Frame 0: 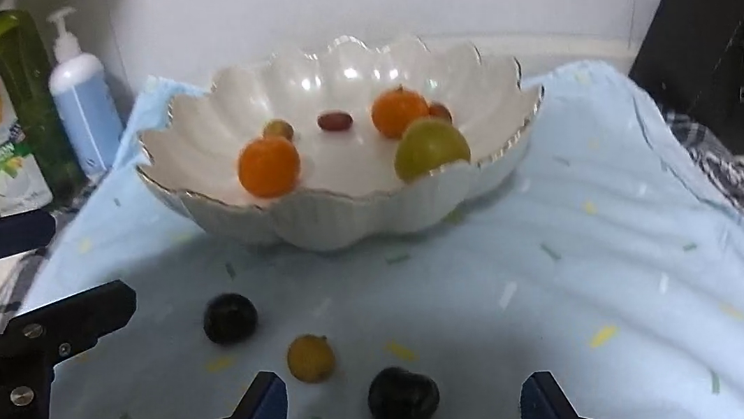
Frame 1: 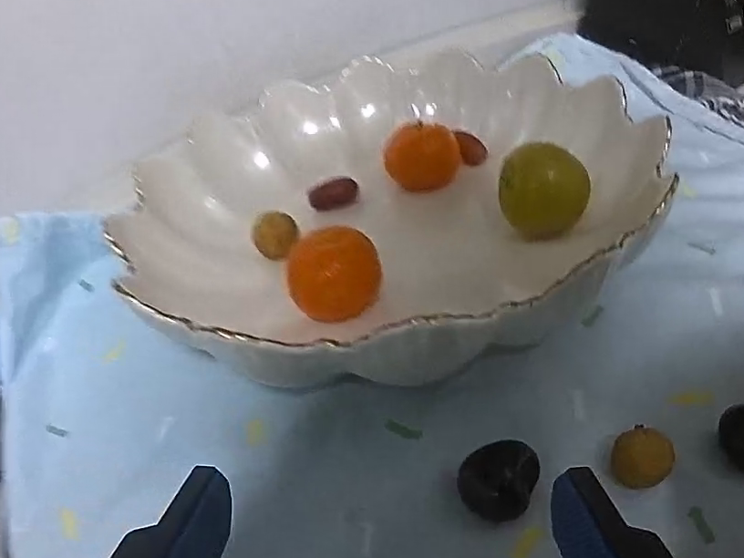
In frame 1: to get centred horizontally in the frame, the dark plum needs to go left.
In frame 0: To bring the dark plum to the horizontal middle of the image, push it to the right.
